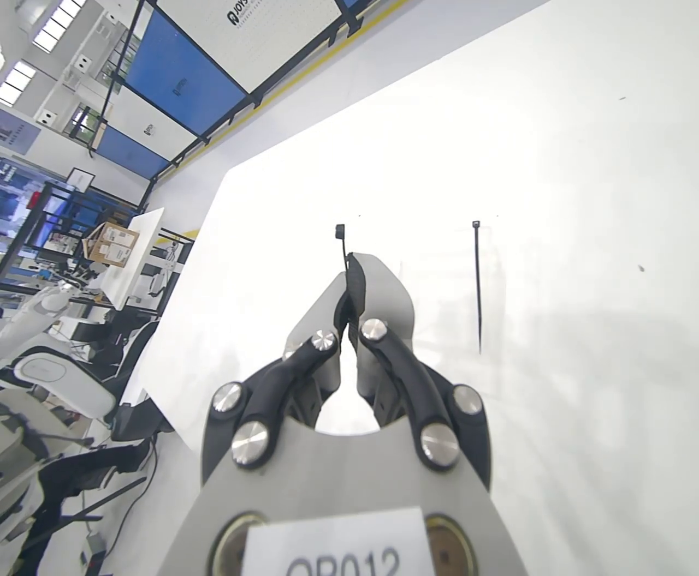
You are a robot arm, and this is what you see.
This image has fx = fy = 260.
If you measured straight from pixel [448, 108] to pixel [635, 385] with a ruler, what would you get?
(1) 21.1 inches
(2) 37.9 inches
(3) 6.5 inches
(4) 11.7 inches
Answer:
4
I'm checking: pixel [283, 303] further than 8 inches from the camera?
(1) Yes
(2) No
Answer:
1
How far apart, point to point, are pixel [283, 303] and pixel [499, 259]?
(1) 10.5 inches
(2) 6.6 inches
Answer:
1
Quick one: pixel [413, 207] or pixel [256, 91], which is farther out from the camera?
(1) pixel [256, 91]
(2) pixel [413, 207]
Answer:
1
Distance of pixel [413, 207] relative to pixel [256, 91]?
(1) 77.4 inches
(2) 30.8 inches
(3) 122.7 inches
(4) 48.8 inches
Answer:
3
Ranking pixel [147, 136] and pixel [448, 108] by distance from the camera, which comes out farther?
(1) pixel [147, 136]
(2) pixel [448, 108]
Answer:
1
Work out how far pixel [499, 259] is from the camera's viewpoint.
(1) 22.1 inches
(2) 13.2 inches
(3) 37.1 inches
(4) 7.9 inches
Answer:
4
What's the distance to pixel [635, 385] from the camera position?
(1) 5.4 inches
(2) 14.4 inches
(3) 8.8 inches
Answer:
1
